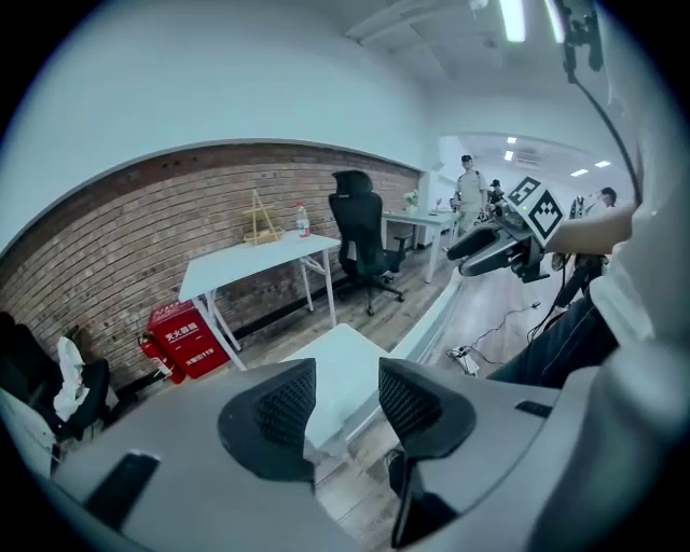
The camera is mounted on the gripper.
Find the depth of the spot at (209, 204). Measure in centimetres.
I'd say 80.2 centimetres.
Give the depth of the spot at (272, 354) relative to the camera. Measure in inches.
Roughly 43.2 inches.
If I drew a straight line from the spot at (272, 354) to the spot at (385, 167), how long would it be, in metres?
It comes to 2.349 metres.
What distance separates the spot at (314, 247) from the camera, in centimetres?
I'd estimate 82.8 centimetres.
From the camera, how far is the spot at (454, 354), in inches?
Roughly 38.2 inches.
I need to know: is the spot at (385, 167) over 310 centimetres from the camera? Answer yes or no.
No
